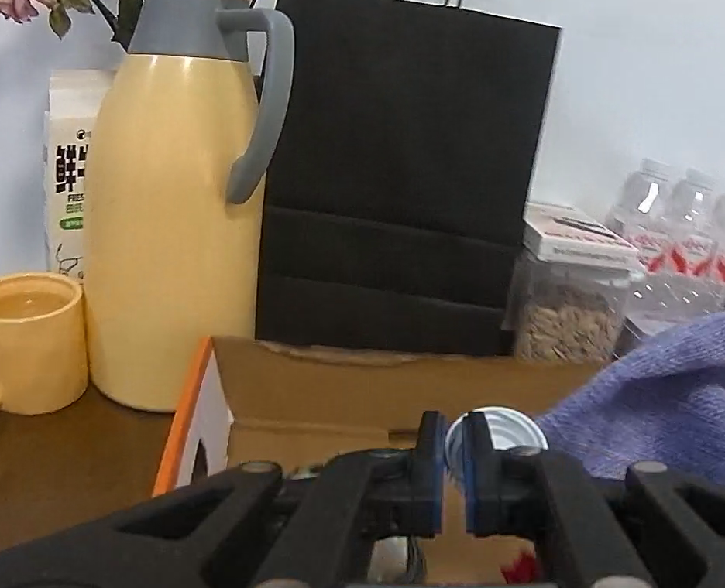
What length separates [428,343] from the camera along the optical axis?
548mm

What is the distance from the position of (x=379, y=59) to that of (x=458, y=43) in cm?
7.0

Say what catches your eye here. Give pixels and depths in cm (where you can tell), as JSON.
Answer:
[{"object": "cardboard box", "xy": [305, 387], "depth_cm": 40.3}, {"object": "small white-capped bottle", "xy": [495, 431]}, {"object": "tabletop", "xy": [18, 464], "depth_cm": 32.5}]

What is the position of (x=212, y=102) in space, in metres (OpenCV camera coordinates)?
(-0.103, -0.125, 0.362)

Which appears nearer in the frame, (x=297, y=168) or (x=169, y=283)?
(x=169, y=283)

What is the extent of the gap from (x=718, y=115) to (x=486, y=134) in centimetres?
33.0

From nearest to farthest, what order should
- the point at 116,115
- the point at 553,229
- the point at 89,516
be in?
the point at 89,516 → the point at 116,115 → the point at 553,229

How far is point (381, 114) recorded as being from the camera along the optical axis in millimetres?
491

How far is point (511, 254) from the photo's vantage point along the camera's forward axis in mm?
514

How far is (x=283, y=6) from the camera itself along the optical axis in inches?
18.32

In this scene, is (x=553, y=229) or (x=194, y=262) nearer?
(x=194, y=262)

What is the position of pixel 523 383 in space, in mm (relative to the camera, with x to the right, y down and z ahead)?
(120, 68, 419)

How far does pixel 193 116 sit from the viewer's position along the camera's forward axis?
0.357 metres

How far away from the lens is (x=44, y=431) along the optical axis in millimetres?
364

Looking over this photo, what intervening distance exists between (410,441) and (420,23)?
349 millimetres

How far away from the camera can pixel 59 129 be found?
0.425 metres

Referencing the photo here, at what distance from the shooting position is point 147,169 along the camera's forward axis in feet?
1.173

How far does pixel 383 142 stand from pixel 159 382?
10.82 inches
